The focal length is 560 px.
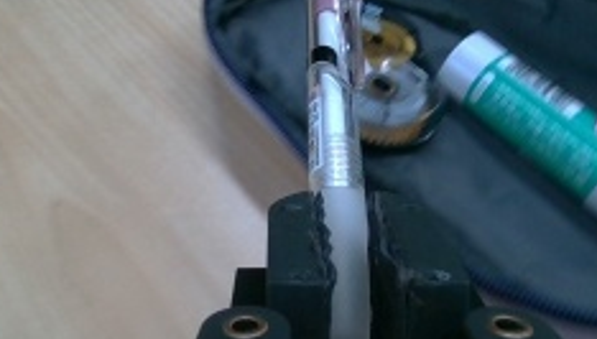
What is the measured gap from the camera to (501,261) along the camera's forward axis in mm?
184

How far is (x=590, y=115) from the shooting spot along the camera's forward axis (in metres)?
0.192

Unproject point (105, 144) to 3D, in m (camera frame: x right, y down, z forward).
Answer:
(-0.076, -0.010, 0.218)

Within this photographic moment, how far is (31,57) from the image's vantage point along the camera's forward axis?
24.5 centimetres

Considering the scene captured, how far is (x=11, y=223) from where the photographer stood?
19.8 centimetres

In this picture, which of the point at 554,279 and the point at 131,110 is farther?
the point at 131,110

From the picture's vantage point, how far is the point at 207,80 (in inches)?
9.40

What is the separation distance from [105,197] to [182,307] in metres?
0.054

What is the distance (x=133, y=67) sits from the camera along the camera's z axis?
24.3cm

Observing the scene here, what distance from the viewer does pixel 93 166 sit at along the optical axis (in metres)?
0.212

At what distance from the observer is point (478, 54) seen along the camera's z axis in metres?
0.209

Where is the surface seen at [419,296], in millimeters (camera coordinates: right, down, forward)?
(17, 18, 75)

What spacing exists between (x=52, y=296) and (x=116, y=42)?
0.398 feet

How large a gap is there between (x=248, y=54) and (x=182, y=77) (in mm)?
35

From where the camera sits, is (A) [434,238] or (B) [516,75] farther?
(B) [516,75]

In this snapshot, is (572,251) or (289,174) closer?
(572,251)

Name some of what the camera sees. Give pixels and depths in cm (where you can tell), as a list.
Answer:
- green-and-white glue stick (562,136): 19.2 cm
- clear pen (335,113)
- gold-coloured tape roll (391,80): 21.2 cm

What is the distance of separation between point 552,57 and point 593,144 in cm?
5.5
